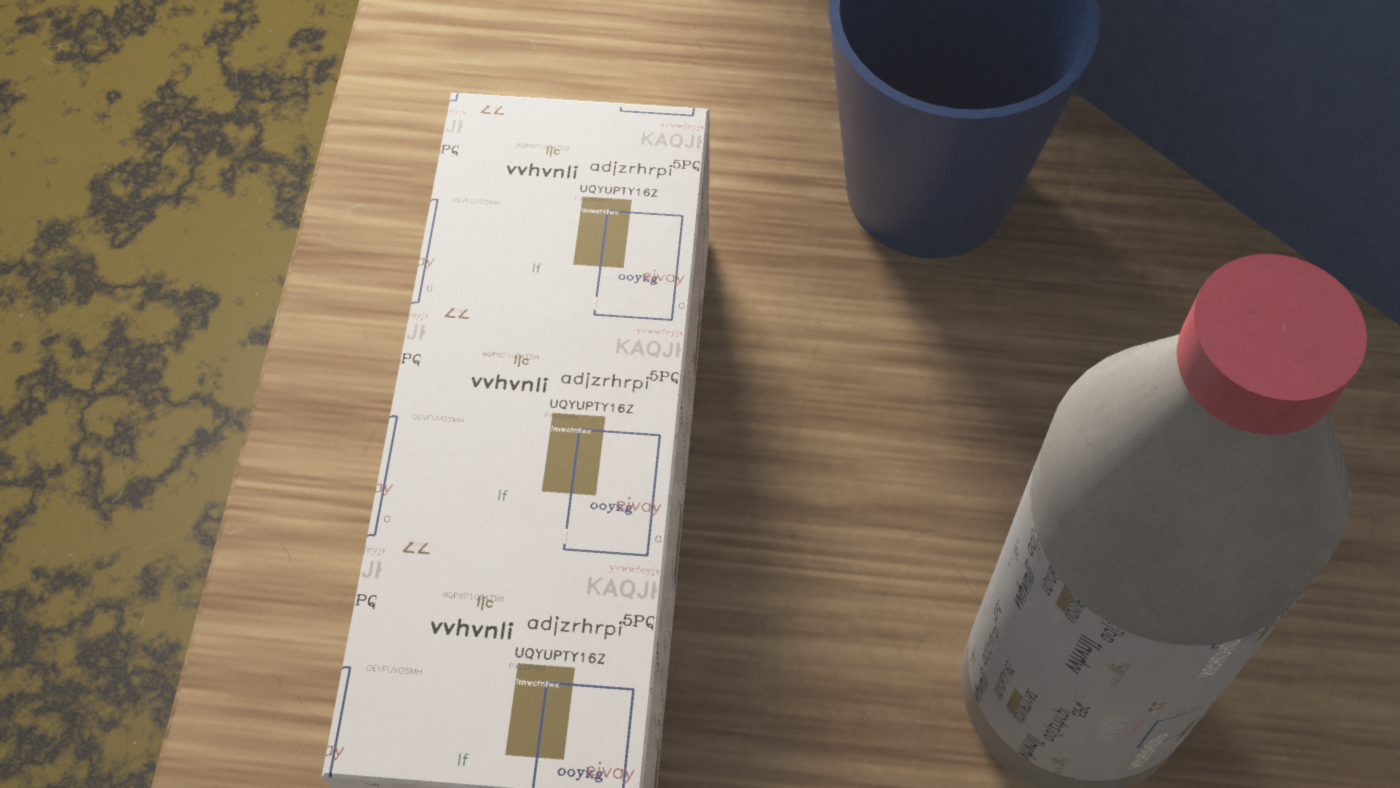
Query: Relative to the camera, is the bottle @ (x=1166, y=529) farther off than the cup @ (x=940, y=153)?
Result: No
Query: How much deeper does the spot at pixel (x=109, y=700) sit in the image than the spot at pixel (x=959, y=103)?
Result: 21.6 inches
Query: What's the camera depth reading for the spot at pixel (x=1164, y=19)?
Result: 20.2 inches
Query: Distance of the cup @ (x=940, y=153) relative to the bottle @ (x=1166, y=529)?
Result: 6.9 inches
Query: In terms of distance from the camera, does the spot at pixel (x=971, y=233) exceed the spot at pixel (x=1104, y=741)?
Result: Yes
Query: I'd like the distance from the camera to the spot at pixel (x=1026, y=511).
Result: 14.8 inches
